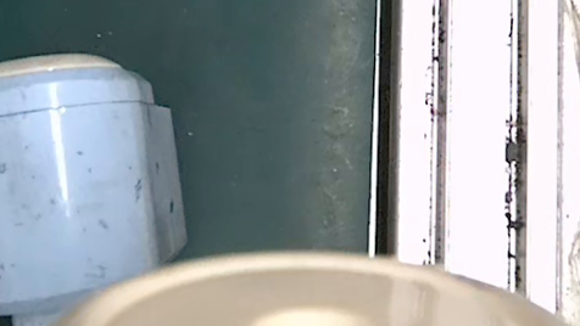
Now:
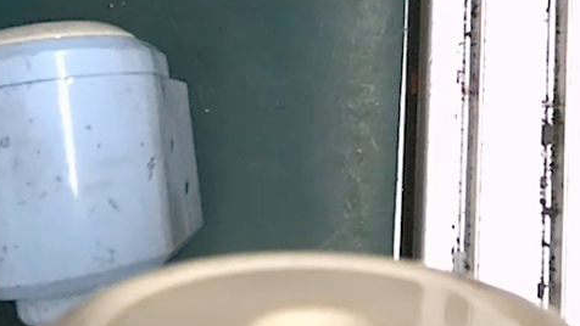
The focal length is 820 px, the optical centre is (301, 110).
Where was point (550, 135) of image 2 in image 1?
[513, 153]
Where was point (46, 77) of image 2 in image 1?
[40, 107]
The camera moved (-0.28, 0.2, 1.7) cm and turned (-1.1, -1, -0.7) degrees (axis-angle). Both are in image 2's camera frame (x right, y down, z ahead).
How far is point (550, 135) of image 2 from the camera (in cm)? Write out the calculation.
Match in image 1: (513, 153)
Lens distortion: small
Corrected for the turn = (513, 153) rotated by (1.1, 1, 0.7) degrees = (528, 140)
Shift in x = 528 - 550 = -22 px
Pixels from centre = 528 - 301 = 227 px
Depth = (focal length * move right - pixels from centre * move ahead) / shift = (820 * (-0.28) - 227 * 1.7) / (-22) = (-229.6 - 385.9) / (-22) = -615.5 / (-22) = 28.0 cm
